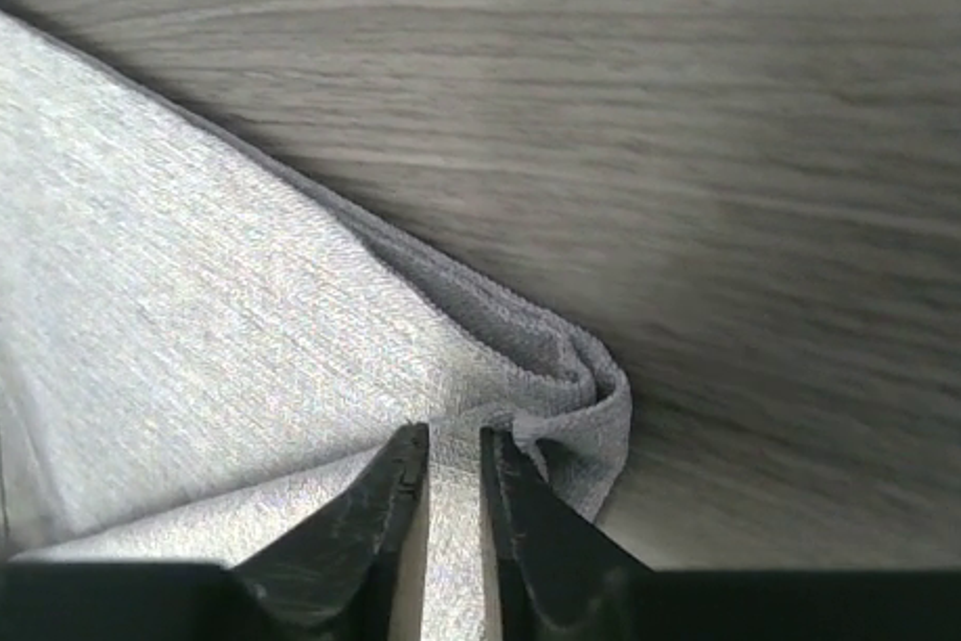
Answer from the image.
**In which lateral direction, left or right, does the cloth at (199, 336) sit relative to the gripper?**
left

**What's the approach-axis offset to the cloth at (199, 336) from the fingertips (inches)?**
2.1

